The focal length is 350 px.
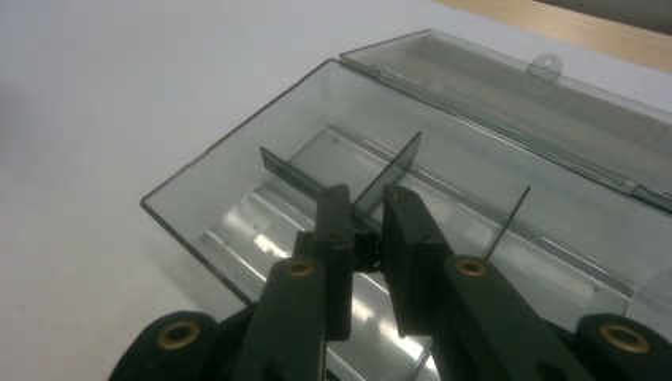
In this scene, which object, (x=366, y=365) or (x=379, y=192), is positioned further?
(x=379, y=192)

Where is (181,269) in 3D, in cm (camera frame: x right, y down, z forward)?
(-7.7, 3.9, 17.1)

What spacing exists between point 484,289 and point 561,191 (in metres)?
0.147

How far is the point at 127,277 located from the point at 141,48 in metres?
0.204

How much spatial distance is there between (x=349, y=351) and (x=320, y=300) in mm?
97

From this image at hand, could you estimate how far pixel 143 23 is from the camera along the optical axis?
1.001ft

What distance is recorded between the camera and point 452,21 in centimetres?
29.3

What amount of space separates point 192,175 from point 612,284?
0.197 meters

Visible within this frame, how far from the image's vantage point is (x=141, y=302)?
162 millimetres

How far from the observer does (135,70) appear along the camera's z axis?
0.871ft

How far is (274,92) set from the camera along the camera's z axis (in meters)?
0.246

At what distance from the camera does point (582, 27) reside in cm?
31.7

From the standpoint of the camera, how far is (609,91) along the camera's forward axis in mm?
238

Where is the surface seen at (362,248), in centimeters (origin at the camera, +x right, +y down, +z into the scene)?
(0.7, 1.6, 9.4)

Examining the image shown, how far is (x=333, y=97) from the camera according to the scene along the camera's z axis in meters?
0.209

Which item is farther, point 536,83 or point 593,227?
point 536,83

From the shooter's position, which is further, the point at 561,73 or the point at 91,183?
the point at 561,73

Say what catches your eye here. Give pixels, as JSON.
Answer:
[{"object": "thin clear divider", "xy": [397, 167]}]
